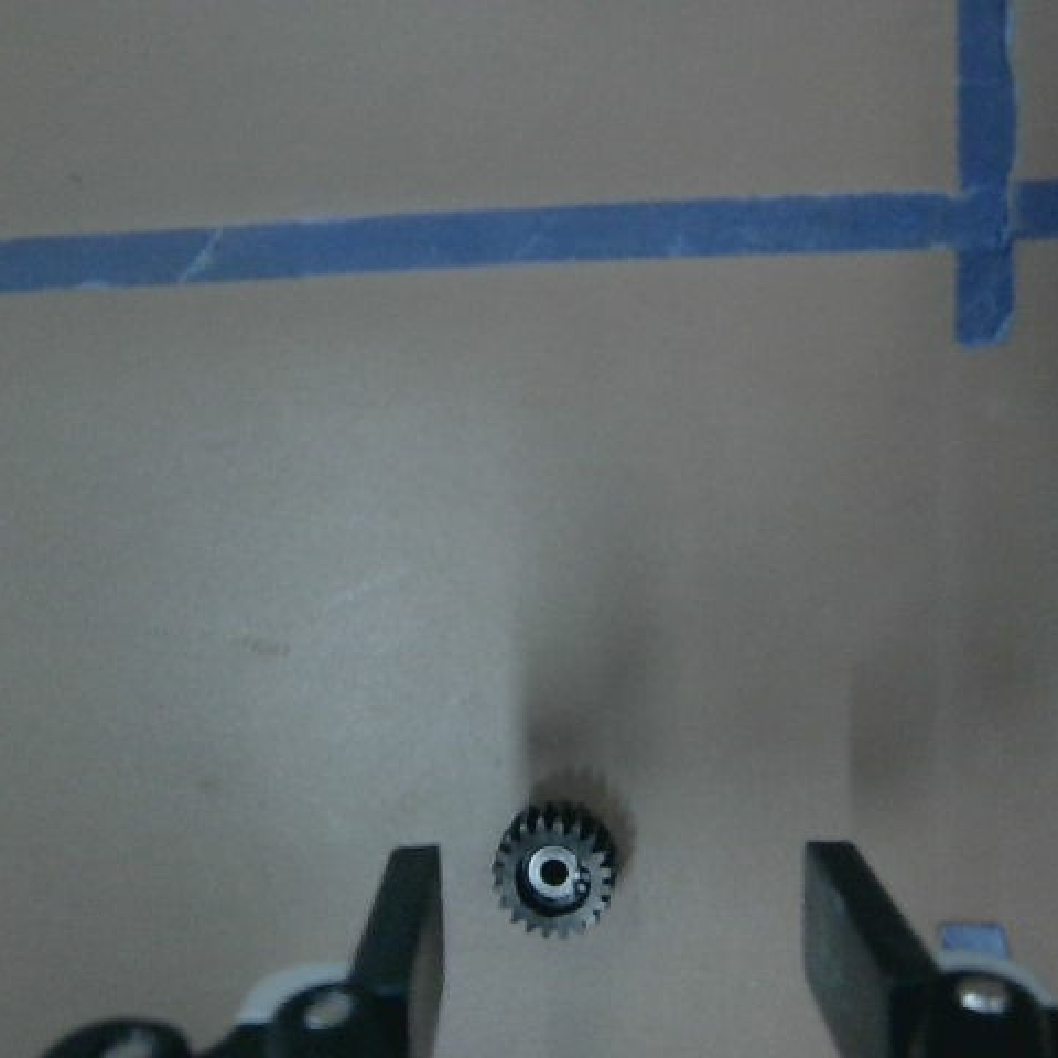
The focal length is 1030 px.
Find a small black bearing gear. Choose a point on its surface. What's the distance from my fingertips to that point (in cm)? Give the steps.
Where the fingertips would meet: pixel (619, 898), depth ≈ 16.0 cm
Small black bearing gear: pixel (556, 858), depth ≈ 18.4 cm
Ahead = object depth − fingertip depth = 18.4 − 16.0 = 2.4 cm
Right of the fingertips ≈ -1.0 cm
Down from the fingertips ≈ 0.1 cm
Straight-line distance = √(ahead² + right² + down²) = √(2.4² + (-1.0)² + 0.1²) = 2.6 cm
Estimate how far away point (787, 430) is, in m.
0.182
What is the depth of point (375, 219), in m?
0.188
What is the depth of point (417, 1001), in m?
0.127
